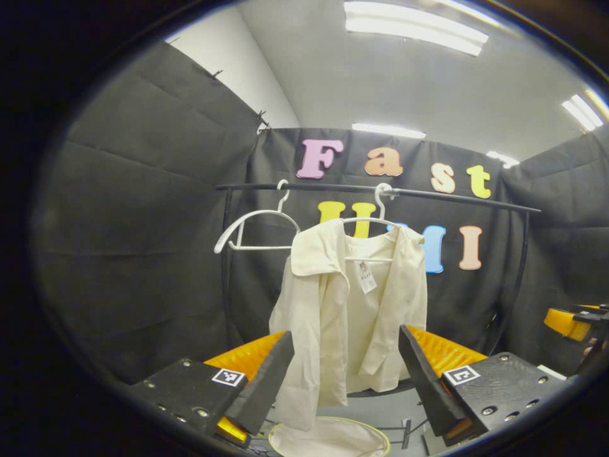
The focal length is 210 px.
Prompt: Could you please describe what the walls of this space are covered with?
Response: The space is surrounded by black fabric-like sheets.

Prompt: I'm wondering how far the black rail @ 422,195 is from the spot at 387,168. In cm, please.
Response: 90.3 centimetres

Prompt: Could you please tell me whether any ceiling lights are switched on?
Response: Yes, they are on.

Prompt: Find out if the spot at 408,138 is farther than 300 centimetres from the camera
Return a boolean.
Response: false

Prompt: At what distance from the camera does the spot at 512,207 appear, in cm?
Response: 32.5 centimetres

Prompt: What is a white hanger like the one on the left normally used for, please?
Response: Hanging up clothes

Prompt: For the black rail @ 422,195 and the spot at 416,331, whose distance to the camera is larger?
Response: the black rail @ 422,195

